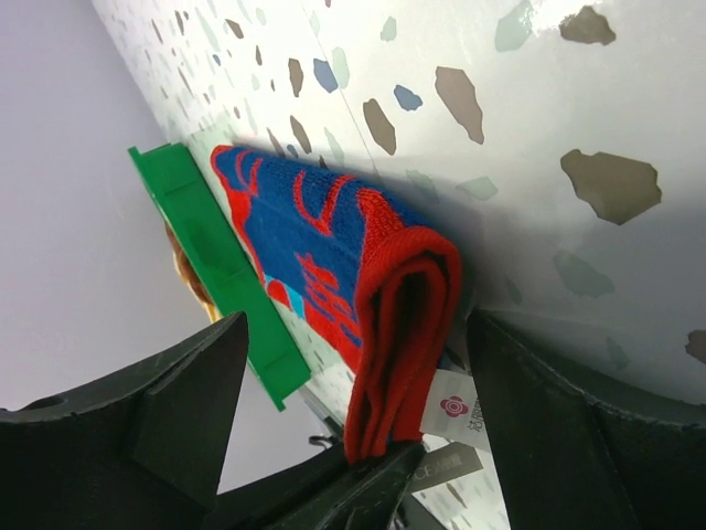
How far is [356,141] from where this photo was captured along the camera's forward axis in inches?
6.25

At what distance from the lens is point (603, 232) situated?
8.9cm

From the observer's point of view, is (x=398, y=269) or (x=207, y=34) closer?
(x=398, y=269)

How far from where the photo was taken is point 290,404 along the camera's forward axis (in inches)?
32.67

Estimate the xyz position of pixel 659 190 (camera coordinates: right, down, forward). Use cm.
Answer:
(5.2, -1.4, 7.5)

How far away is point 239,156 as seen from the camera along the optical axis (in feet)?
0.868

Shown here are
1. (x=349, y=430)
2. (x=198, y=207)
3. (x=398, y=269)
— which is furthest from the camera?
(x=198, y=207)

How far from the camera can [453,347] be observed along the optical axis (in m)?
0.168

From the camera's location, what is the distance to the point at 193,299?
2.459 ft

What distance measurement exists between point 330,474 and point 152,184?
1.460 feet

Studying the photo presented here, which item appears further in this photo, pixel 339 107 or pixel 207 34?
pixel 207 34

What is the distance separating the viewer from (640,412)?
0.216 feet

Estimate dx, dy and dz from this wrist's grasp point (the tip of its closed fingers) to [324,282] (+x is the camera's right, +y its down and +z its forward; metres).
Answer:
(-0.018, -0.012, 0.084)

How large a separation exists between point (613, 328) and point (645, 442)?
4.9 cm

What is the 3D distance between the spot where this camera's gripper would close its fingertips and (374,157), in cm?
5.9

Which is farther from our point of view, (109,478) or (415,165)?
(415,165)

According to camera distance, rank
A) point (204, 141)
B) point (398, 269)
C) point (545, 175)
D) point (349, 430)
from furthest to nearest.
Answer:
1. point (204, 141)
2. point (349, 430)
3. point (398, 269)
4. point (545, 175)

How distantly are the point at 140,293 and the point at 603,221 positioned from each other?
757mm

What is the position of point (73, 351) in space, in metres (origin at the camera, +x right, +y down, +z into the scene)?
(-0.460, 0.127, 0.684)

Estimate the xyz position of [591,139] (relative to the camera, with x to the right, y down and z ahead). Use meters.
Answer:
(0.044, -0.025, 0.081)

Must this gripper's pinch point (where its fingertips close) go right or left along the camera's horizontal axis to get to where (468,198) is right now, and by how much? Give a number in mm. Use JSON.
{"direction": "right", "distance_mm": 31}

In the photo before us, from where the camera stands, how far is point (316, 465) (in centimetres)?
16.1

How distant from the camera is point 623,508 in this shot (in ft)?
0.214

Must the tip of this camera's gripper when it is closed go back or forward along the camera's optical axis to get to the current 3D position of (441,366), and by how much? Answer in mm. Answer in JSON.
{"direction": "forward", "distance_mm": 31}

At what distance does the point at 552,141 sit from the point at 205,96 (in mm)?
297

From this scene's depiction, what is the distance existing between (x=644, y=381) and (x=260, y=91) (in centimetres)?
20.2

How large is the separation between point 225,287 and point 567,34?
50.5cm
